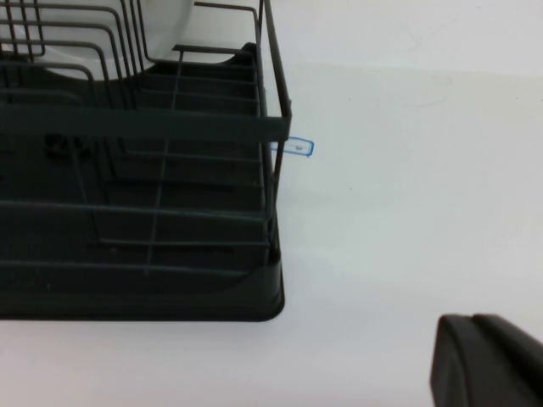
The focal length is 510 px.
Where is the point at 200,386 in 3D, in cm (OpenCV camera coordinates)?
(-3.5, 8.6, 26.0)

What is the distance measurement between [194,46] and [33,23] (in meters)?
0.137

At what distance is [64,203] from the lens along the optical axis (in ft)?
1.070

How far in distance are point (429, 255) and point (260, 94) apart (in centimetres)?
18.1

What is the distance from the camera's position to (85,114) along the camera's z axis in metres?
0.197

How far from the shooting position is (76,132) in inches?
7.98

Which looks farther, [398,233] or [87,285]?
[398,233]

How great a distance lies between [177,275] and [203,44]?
290 mm

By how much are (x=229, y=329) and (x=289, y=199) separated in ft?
0.388

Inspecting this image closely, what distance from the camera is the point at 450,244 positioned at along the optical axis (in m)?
0.358

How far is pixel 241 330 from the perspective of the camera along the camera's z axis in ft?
0.938

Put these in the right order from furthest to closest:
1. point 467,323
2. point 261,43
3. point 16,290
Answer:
point 261,43
point 16,290
point 467,323

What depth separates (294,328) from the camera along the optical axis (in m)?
0.292

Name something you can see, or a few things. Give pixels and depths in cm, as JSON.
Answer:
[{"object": "small blue tag", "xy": [301, 148], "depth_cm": 41.5}]

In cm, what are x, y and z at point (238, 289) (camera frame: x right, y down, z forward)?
(-1.6, 4.0, 27.1)

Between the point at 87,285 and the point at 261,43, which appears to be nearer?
the point at 87,285

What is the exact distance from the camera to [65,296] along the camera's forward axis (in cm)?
26.5

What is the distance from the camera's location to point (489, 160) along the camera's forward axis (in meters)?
0.436
